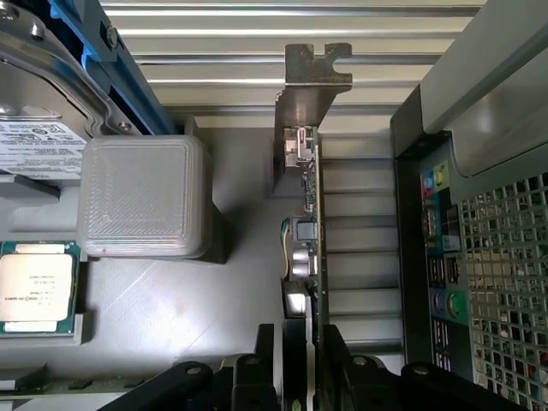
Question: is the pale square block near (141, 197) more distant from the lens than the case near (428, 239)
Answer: No.

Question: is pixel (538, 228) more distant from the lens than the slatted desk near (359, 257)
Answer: No.

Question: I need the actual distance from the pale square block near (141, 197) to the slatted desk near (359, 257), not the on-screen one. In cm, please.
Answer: 17

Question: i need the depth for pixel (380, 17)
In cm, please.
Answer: 25

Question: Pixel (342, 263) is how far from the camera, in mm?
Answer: 218

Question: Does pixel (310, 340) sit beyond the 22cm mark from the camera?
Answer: No.

